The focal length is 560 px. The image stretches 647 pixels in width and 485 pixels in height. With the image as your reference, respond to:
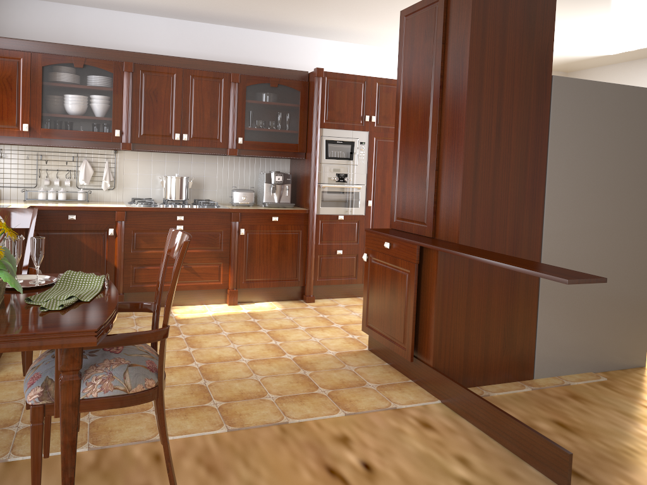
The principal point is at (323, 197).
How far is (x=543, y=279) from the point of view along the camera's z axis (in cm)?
322

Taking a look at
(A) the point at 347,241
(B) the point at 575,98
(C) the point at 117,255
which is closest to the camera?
(B) the point at 575,98

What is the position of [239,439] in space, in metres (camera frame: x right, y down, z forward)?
(-0.36, 1.04, 2.40)

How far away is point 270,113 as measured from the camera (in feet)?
15.9

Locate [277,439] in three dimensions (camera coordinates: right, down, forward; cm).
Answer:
(-20, 104, 241)

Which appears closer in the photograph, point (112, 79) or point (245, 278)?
point (112, 79)

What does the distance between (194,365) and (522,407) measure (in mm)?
1804

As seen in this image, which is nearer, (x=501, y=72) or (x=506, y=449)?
(x=506, y=449)

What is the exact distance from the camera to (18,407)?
259cm

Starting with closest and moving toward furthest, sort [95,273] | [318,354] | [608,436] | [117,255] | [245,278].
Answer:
[95,273] < [608,436] < [318,354] < [117,255] < [245,278]

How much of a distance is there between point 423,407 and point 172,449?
1.23 meters

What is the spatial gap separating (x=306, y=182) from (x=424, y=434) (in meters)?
2.81

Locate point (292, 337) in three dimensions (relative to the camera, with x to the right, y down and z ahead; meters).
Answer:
(-0.22, 0.96, 3.85)

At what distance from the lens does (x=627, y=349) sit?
11.5 feet

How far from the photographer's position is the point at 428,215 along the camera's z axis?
10.6 ft

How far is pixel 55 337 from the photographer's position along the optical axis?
4.28 ft

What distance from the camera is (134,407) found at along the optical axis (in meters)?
2.64

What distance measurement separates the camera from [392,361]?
11.0 feet

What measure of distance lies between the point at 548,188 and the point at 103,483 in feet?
8.60

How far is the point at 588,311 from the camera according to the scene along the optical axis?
336 centimetres

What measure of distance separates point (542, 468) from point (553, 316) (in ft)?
4.00

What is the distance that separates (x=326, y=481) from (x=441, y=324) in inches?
44.8
